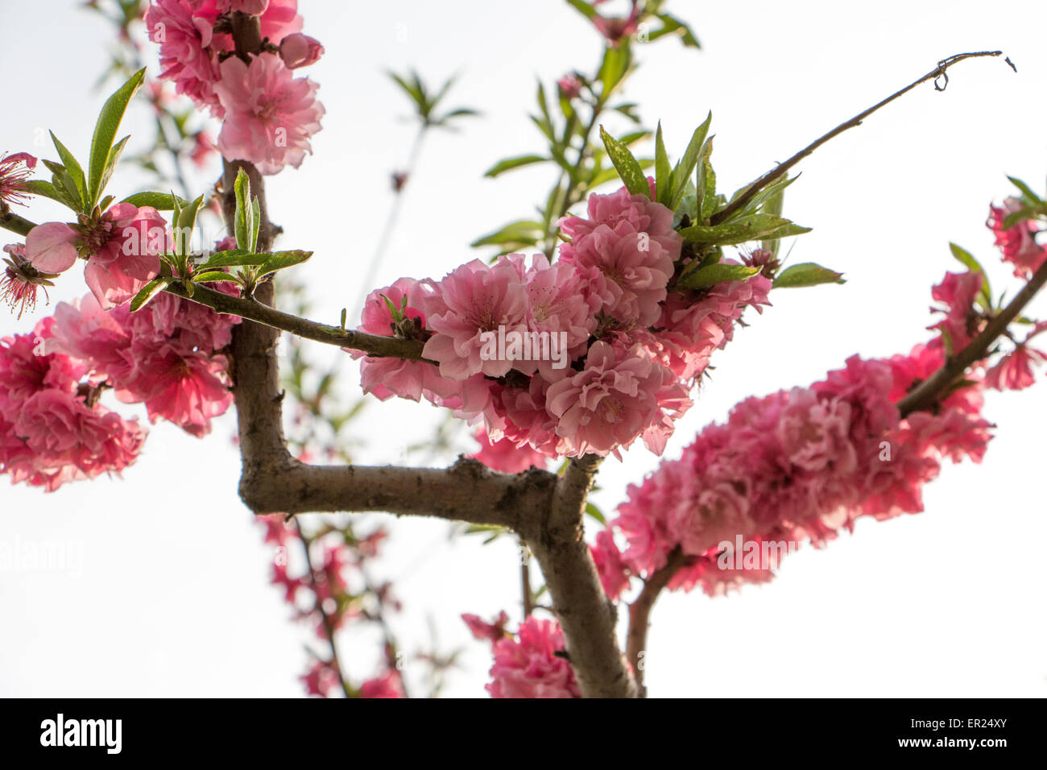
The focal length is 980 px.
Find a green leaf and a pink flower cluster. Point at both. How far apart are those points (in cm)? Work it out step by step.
Green leaf: pixel (109, 132), depth ≈ 37.6 cm
Pink flower cluster: pixel (566, 333), depth ≈ 37.5 cm
Difference in the image plane ≈ 19.1 cm
Depth difference = 37.6 − 37.5 = 0.1 cm
Distance = √(difference in the image plane² + depth difference²) = √(19.1² + 0.1²) = 19.1 cm
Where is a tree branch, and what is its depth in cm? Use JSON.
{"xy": [837, 132], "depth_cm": 37.7}
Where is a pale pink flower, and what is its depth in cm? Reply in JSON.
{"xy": [104, 250], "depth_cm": 37.1}
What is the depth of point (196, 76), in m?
0.515
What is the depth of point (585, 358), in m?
0.391
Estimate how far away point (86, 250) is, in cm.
37.0
